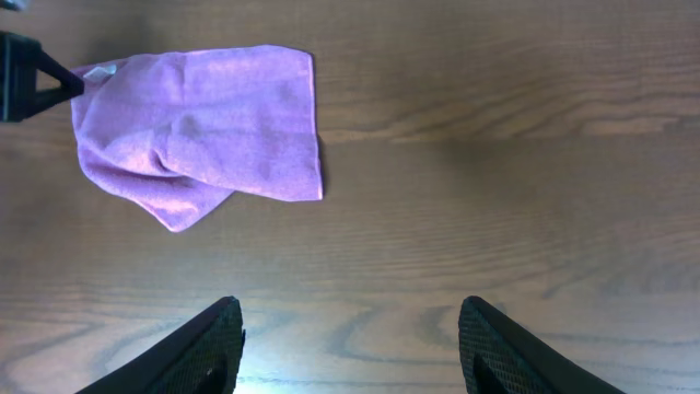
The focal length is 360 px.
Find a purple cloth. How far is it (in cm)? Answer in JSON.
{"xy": [195, 124], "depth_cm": 36.2}
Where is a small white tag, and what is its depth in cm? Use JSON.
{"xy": [98, 74], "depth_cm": 39.6}
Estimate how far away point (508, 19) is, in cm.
43.5
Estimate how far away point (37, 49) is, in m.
0.275
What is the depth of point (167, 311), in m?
0.357
